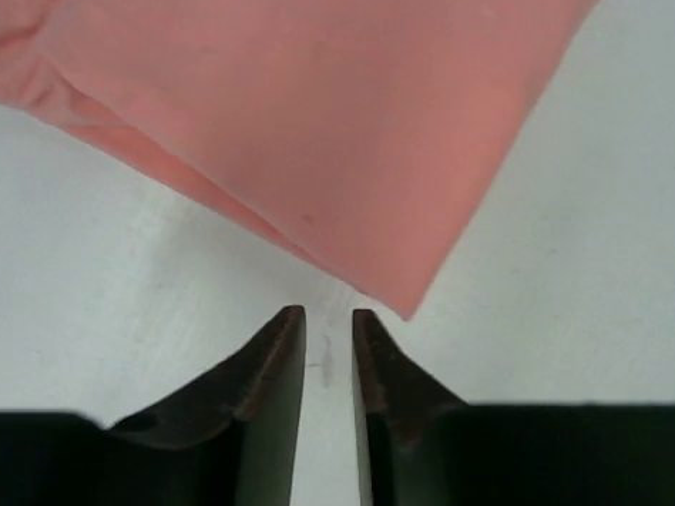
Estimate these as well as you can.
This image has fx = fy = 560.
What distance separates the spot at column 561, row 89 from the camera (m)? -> Around 0.31 meters.
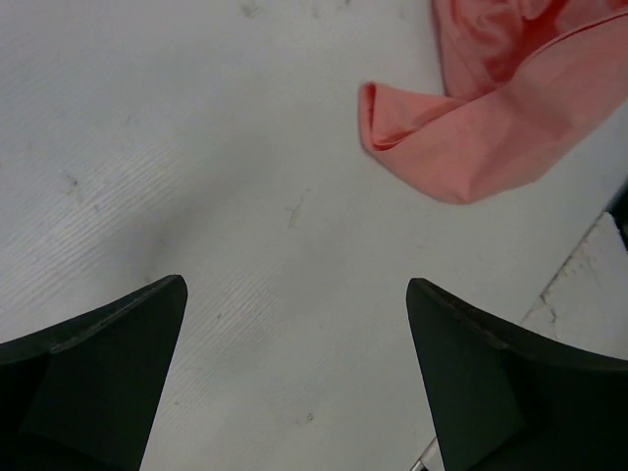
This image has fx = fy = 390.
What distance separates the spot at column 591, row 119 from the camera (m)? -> Around 0.32 meters.
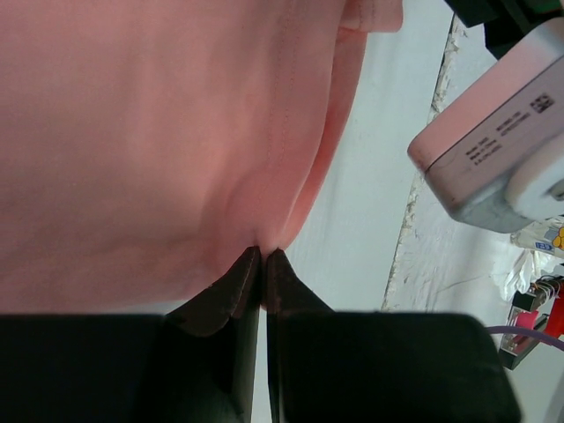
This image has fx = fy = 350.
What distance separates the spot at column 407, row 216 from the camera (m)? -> Around 0.28 meters.
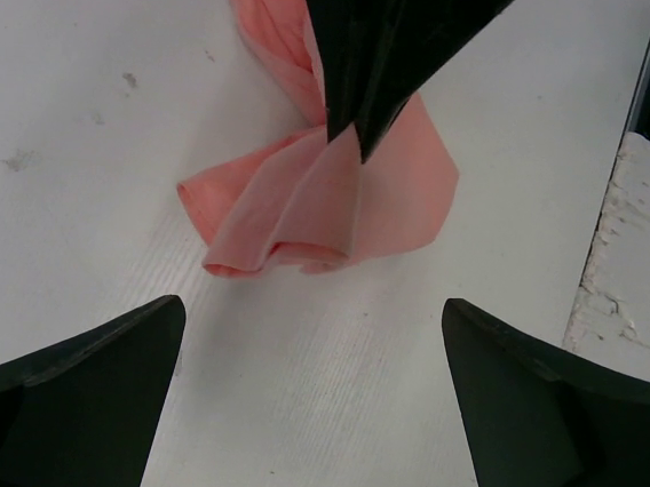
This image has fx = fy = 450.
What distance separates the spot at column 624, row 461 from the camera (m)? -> Around 0.06 meters.
